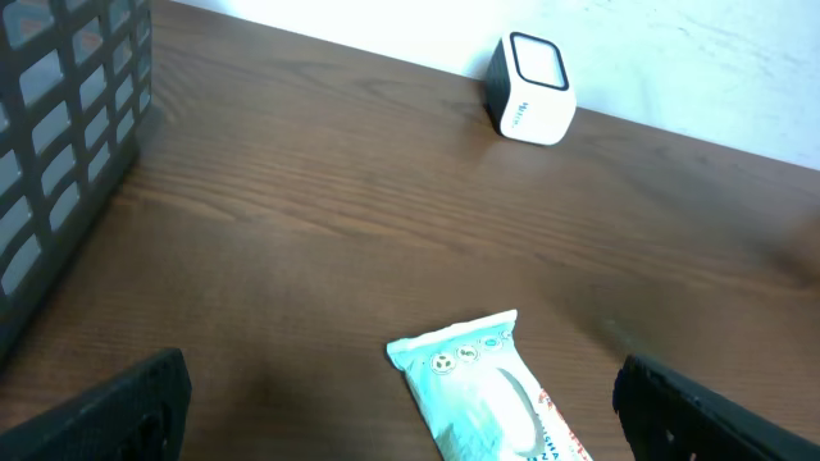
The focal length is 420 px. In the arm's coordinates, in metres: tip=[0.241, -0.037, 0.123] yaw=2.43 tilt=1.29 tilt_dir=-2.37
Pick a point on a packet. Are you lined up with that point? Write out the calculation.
Packet: at (493, 418)
Where the gripper would land if lowered straight down: below the picture
Error right in the picture ≈ 0.075 m
Error up in the picture ≈ 0.042 m
Picture right, in the arm's axes = (cos(yaw), sin(yaw)) = (cos(2.43), sin(2.43)) = (-0.757, 0.653)
Picture up, in the arm's axes = (-sin(yaw), cos(yaw)) = (-0.653, -0.757)
Move = error right × picture right + error up × picture up = 0.075 × (-0.757, 0.653) + 0.042 × (-0.653, -0.757) = (-0.084, 0.017) m
New position = tip + move = (0.241, -0.037) + (-0.084, 0.017) = (0.157, -0.020) m
Distance to move = √((-0.084)² + 0.017²) = 0.086 m
Lined up (within 0.02 m)? 0.086 ≥ 0.02, so no
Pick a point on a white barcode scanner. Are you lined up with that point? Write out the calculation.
White barcode scanner: at (531, 95)
Where the gripper would land if lowered straight down: below the picture
Error right in the picture ≈ 0.154 m
Error up in the picture ≈ 0.391 m
Picture right, in the arm's axes = (cos(yaw), sin(yaw)) = (cos(2.43), sin(2.43)) = (-0.757, 0.653)
Picture up, in the arm's axes = (-sin(yaw), cos(yaw)) = (-0.653, -0.757)
Move = error right × picture right + error up × picture up = 0.154 × (-0.757, 0.653) + 0.391 × (-0.653, -0.757) = (-0.372, -0.195) m
New position = tip + move = (0.241, -0.037) + (-0.372, -0.195) = (-0.131, -0.232) m
Distance to move = √((-0.372)² + (-0.195)²) = 0.420 m
Lined up (within 0.02 m)? 0.420 ≥ 0.02, so no
